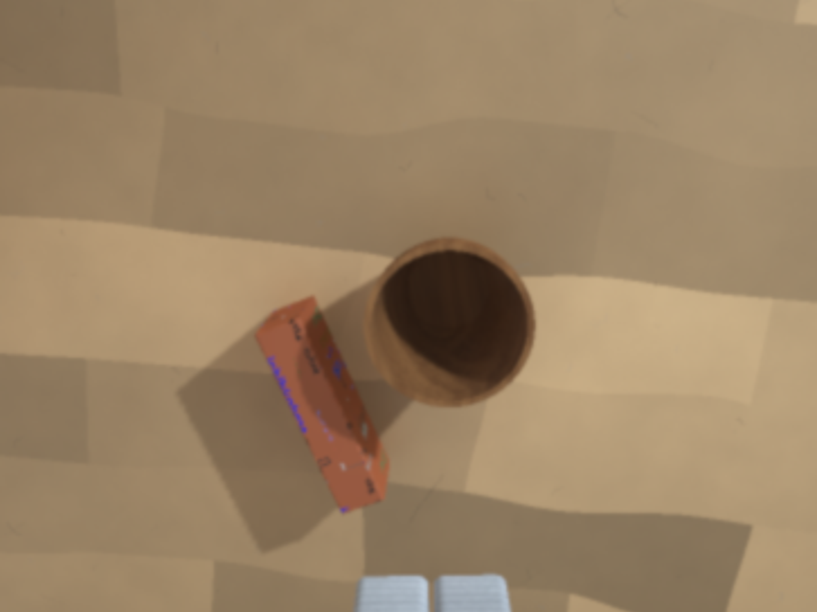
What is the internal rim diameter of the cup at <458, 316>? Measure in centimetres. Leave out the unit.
5
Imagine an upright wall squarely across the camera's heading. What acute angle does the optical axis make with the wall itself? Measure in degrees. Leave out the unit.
15
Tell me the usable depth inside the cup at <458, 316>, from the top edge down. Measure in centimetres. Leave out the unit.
6
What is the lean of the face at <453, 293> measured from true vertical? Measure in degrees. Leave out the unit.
90
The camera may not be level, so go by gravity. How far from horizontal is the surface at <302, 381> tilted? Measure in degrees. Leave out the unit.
0
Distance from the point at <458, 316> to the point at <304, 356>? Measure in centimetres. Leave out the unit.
7
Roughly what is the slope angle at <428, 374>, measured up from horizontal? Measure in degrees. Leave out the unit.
82
